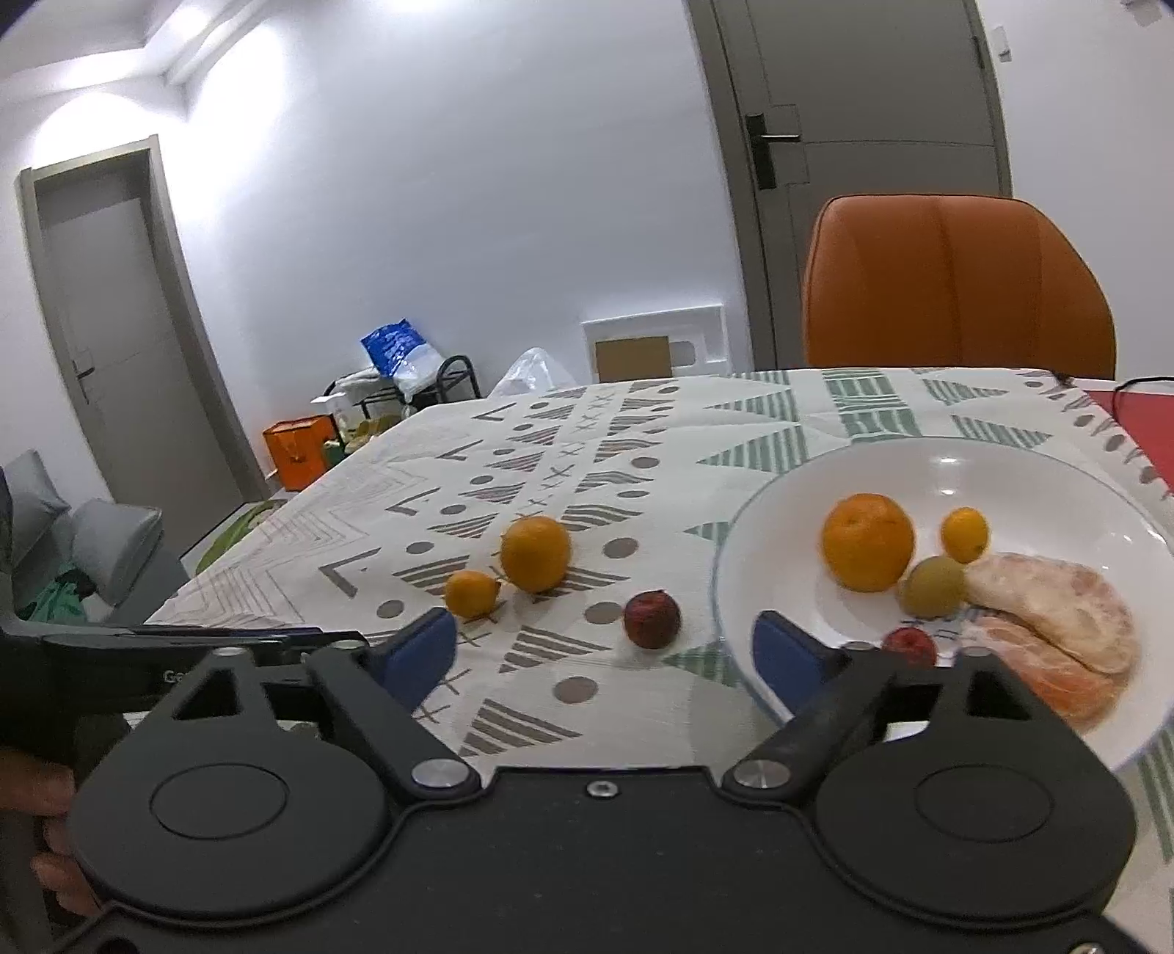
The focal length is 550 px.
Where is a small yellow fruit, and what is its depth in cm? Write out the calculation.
Position in the image: (470, 594)
Opposite edges: (464, 618), (476, 571)
Size in the image = √((476 - 464)² + (618 - 571)²) = 49 px
Physical size ≈ 2.5 cm
Distance from the camera = focal length × physical size / size in the image = 550 × 2.5 / 49 = 28.1 cm
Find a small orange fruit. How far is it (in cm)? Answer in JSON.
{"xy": [866, 538], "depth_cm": 20.4}
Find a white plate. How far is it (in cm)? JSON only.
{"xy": [1045, 508], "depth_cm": 20.1}
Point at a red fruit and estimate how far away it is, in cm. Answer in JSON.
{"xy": [907, 637], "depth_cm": 16.7}
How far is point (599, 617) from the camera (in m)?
0.25
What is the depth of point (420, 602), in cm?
29.0
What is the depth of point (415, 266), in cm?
183.7
